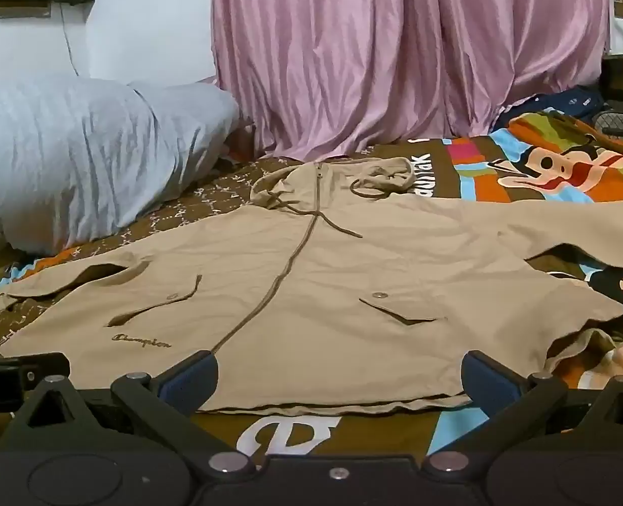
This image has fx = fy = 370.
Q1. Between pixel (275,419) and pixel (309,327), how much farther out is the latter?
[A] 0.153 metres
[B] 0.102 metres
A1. B

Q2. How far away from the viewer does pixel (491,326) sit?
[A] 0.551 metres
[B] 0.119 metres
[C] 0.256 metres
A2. C

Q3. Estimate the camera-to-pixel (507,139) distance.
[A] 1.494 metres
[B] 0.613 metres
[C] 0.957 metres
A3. C

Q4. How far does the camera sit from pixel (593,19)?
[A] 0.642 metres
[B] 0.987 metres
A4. B

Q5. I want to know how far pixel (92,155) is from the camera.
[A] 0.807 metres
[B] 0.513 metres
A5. A

